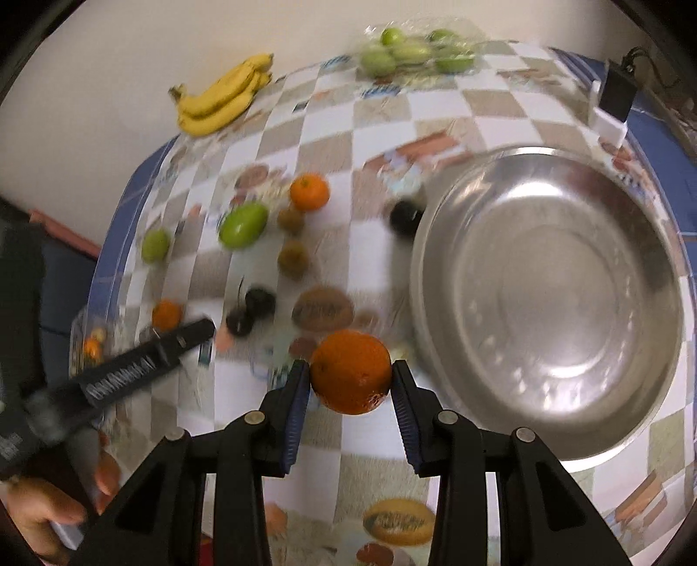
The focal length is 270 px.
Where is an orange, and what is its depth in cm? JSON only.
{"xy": [349, 366], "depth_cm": 10.6}
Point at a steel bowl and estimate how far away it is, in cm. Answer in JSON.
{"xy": [548, 307], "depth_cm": 15.1}
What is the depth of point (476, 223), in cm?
17.9
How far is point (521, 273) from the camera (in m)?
0.163
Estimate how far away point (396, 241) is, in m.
0.204
